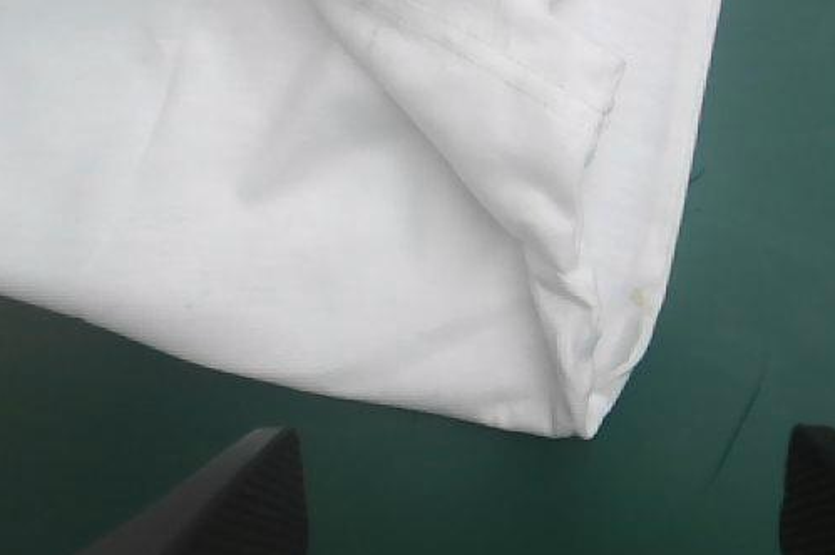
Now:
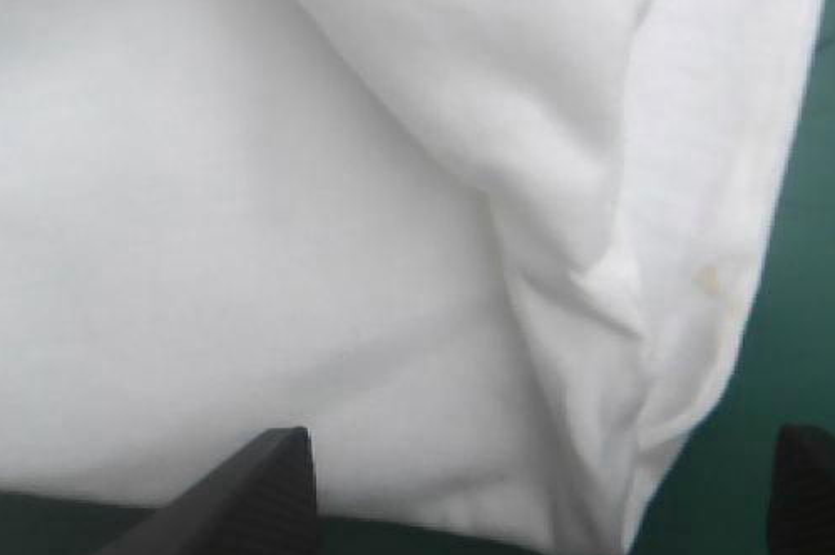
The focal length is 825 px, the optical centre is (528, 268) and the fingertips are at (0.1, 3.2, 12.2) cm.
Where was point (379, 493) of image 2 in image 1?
[462, 401]
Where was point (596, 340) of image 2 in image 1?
[571, 309]
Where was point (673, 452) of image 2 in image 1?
[619, 385]
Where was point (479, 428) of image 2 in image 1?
[515, 368]
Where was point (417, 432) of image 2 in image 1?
[484, 368]
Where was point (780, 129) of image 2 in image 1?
[672, 219]
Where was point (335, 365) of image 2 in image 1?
[445, 329]
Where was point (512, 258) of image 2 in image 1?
[535, 276]
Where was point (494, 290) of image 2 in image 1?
[526, 292]
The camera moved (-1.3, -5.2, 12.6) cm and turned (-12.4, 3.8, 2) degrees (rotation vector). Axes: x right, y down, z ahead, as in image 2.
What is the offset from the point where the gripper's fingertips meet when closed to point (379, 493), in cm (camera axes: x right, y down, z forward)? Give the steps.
In image 1: (462, 401)
Lens distortion: small
With the camera's turn undone = (462, 401) rotated by (12.4, -3.8, -2) degrees = (409, 225)
Parallax in y = 225 − 493 = -268 px
Pixels from centre = 225 − 268 = -43 px
Depth = (focal length × move down − pixels from centre × move ahead) / parallax = (825 × (-5.2) − (-43) × 12.6) / (-268) = (-4290 − (-541.8)) / (-268) = -3748.2 / (-268) = 14.0 cm
Right of the camera = (x − centre x) × depth / focal length = (379 − 528) × 14.0 / 825 = -2.5 cm
Down from the camera = (y − centre y) × depth / focal length = (493 − 268) × 14.0 / 825 = 3.8 cm
Offset = (right, down, depth) − fingertips = (-2.5, 3.8, 14.0) − (0.1, 3.2, 12.2) = (-2.6, 0.6, 1.8) cm
Is that point where the fingertips would close? maybe
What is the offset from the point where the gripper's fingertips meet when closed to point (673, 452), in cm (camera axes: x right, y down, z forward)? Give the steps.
In image 1: (619, 385)
Lens distortion: small
With the camera's turn undone = (619, 385) rotated by (12.4, -3.8, -2) degrees = (564, 203)
Parallax in y = 203 − 452 = -249 px
Pixels from centre = 203 − 268 = -65 px
Depth = (focal length × move down − pixels from centre × move ahead) / parallax = (825 × (-5.2) − (-65) × 12.6) / (-249) = (-4290 − (-819)) / (-249) = -3471 / (-249) = 13.9 cm
Right of the camera = (x − centre x) × depth / focal length = (673 − 528) × 13.9 / 825 = 2.4 cm
Down from the camera = (y − centre y) × depth / focal length = (452 − 268) × 13.9 / 825 = 3.1 cm
Offset = (right, down, depth) − fingertips = (2.4, 3.1, 13.9) − (0.1, 3.2, 12.2) = (2.3, -0.1, 1.7) cm
Is that point where the fingertips would close? no
